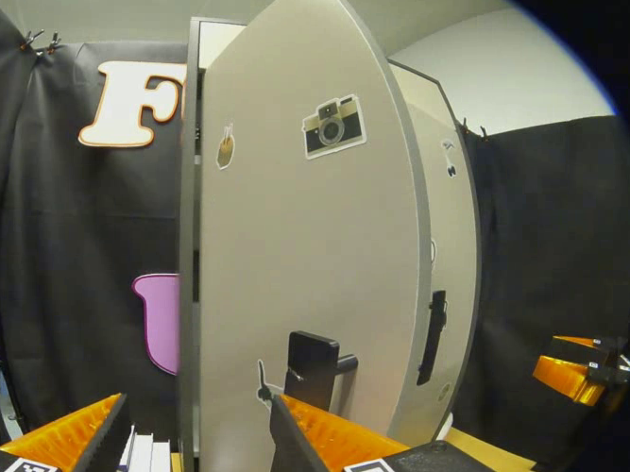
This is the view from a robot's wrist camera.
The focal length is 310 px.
depth to pixel (72, 143)	49.5 centimeters.
nearer to lens (pixel (105, 74) / pixel (216, 70))	Pixel (216, 70).
range to pixel (200, 335)	29.7 centimeters.
pixel (127, 214) camera distance	55.6 centimeters.
farther one between pixel (234, 63) and pixel (310, 438)	Pixel (234, 63).
spatial distance pixel (234, 63) to pixel (127, 214)	45.6 centimeters.
